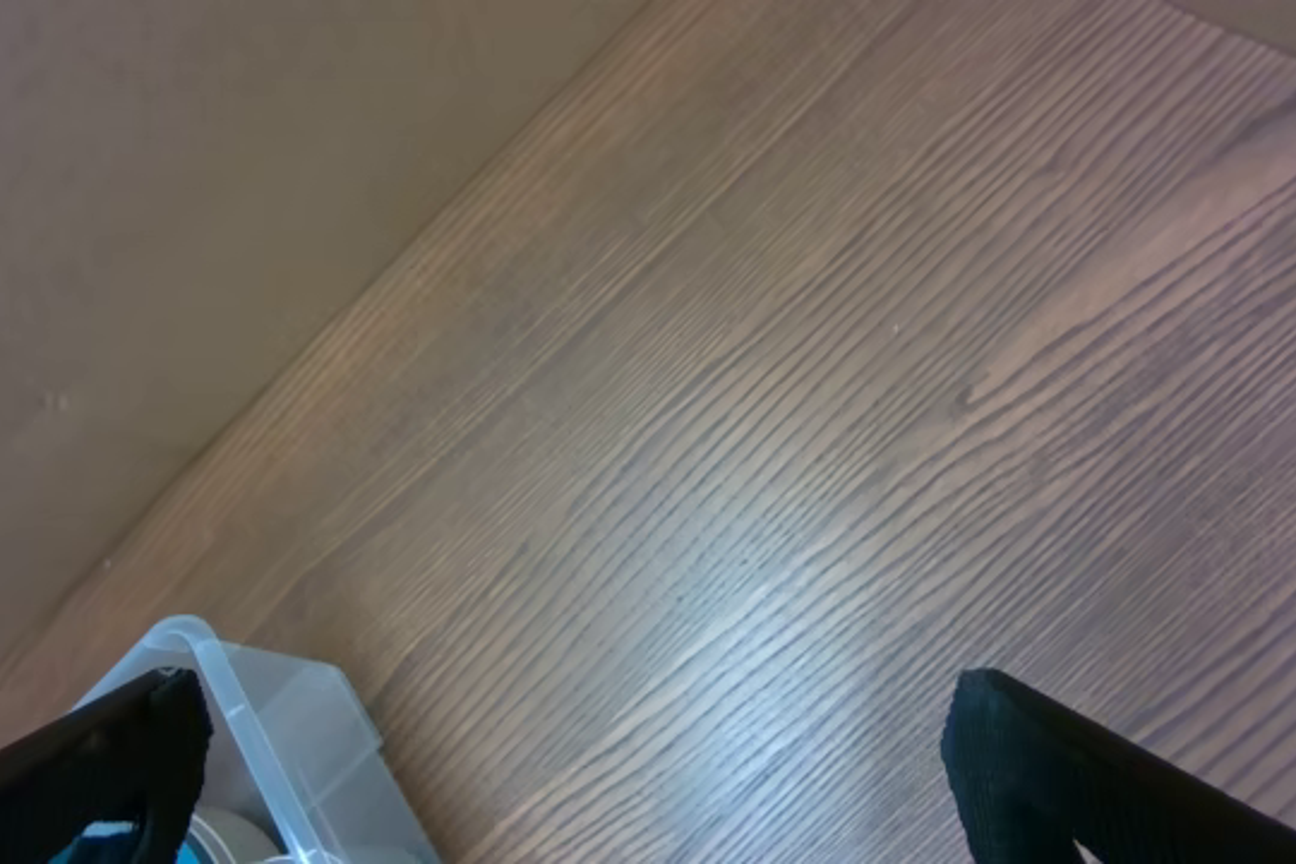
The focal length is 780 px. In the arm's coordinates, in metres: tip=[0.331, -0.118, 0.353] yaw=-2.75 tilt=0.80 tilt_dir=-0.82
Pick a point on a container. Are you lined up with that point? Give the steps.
Container: pixel (296, 771)
Where the gripper would land if it went straight down: (801, 687)
Gap right in the image ≈ -0.238 m
Gap up in the image ≈ -0.041 m
Image right, in the arm's axes = (cos(yaw), sin(yaw)) = (cos(-2.75), sin(-2.75)) = (-0.924, -0.382)
Image up, in the arm's axes = (-sin(yaw), cos(yaw)) = (0.382, -0.924)
Move = gap right × image right + gap up × image up = -0.238 × (-0.924, -0.382) + (-0.041) × (0.382, -0.924) = (0.204, 0.129) m
New position = tip + move = (0.331, -0.118) + (0.204, 0.129) = (0.535, 0.011) m
Length of the move = √(0.204² + 0.129²) = 0.241 m
Lined up (within 0.02 m)? 0.241 ≥ 0.02, so no
